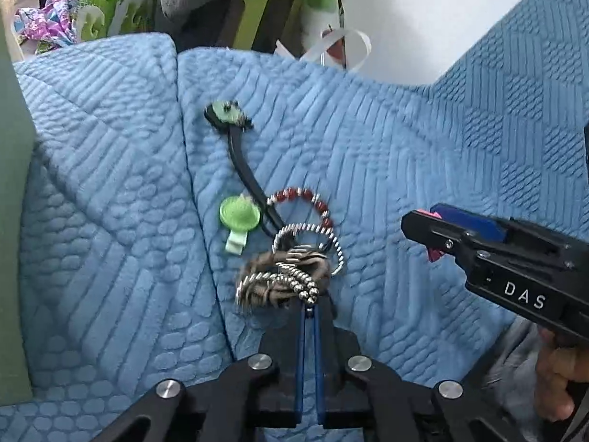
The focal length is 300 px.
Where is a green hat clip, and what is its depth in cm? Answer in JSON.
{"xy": [238, 213], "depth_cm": 16.9}
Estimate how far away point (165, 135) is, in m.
0.18
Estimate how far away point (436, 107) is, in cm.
38.6
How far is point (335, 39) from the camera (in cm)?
48.1
